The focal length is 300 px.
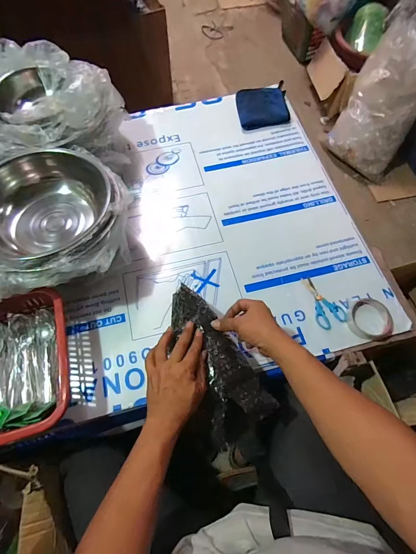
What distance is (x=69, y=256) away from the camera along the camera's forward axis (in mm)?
515

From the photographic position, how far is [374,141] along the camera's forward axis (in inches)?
48.91

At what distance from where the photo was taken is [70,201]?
60.8 cm

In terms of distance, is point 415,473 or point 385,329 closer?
point 415,473

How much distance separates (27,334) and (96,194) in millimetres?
308

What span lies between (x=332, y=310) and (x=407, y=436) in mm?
337

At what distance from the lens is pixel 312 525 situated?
38.0 cm

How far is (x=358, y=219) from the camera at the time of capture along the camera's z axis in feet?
4.344

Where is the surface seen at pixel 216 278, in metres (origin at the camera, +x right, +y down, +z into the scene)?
(0.020, 0.003, 0.670)

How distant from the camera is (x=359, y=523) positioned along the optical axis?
15.34 inches

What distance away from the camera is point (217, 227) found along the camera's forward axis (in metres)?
0.726

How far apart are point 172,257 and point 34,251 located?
11.25 inches

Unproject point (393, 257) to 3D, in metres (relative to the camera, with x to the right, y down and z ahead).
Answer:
(0.798, -0.082, 1.277)

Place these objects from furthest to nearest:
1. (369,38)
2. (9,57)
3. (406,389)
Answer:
(369,38)
(406,389)
(9,57)

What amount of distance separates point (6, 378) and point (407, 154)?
163.8 centimetres

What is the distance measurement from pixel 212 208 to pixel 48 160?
0.369 metres

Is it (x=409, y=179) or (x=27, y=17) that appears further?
(x=409, y=179)

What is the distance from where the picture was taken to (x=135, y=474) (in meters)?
0.350

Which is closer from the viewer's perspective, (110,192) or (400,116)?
(110,192)

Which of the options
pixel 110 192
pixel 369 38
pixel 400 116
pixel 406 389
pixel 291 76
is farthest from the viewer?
pixel 291 76

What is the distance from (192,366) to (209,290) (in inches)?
9.41

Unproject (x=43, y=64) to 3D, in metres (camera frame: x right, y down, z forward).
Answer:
(-0.387, -0.499, 0.698)

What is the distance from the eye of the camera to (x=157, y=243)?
70.4 centimetres
